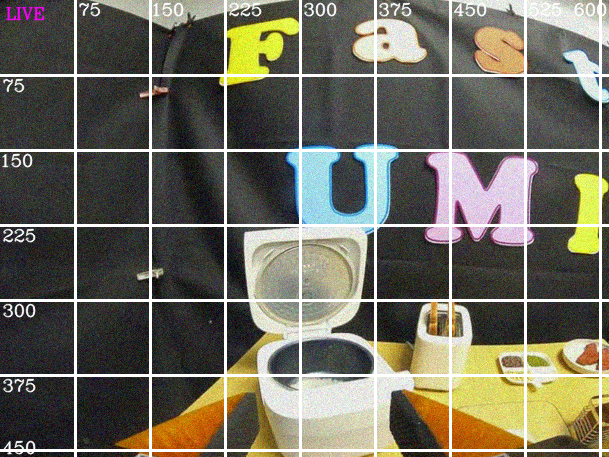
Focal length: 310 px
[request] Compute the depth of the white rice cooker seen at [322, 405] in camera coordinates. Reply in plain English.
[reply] Its depth is about 32.6 centimeters.
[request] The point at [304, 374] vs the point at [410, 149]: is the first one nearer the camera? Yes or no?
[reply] Yes.
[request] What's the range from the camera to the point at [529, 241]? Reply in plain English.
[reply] It's 70.7 centimeters away.
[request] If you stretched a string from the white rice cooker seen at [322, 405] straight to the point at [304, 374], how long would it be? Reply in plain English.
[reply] Somewhere around 28.0 centimeters.
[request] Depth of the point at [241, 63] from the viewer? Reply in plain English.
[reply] Depth: 89.6 centimeters.
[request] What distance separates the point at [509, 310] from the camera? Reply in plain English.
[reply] Looks like 72.4 centimeters.
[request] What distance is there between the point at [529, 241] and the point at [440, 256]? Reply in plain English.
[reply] Around 28.3 centimeters, point to point.
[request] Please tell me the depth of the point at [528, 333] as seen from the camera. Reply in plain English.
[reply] About 69.4 centimeters.
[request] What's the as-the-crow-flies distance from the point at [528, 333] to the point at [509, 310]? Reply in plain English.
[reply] That's roughly 11.9 centimeters.
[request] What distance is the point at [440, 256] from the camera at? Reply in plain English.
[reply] About 82.4 centimeters from the camera.
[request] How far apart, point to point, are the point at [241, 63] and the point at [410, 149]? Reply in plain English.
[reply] Roughly 65.3 centimeters in a straight line.
